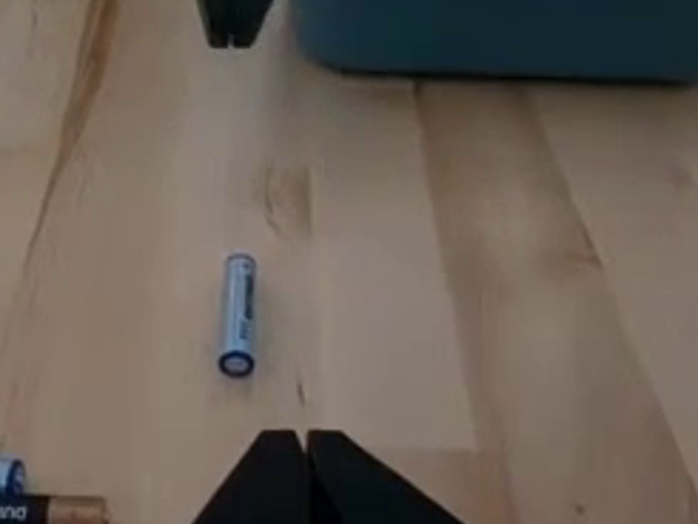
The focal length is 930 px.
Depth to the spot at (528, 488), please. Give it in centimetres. Close to 23.6 centimetres.
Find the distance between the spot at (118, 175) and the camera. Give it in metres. I'd estimate 0.327 metres.
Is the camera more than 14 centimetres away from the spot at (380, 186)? yes
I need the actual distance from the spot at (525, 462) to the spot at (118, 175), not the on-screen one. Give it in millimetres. I get 174 millimetres.
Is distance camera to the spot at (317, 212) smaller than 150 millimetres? no
